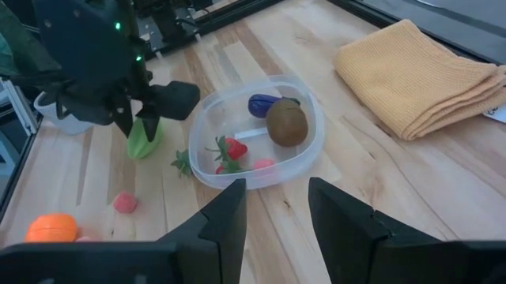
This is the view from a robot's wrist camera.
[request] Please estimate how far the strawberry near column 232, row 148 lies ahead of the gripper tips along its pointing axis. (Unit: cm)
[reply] About 21.9 cm.
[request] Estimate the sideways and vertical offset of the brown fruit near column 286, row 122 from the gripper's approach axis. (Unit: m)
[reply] Right by 0.028 m; down by 0.029 m.
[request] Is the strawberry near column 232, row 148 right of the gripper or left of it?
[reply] Left.
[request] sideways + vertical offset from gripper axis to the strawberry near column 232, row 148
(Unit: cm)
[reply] Left by 4.0 cm; down by 6.9 cm.
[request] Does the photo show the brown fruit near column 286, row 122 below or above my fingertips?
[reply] Above.
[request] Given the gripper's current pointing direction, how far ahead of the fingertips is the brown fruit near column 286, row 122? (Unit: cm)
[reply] About 20.4 cm.
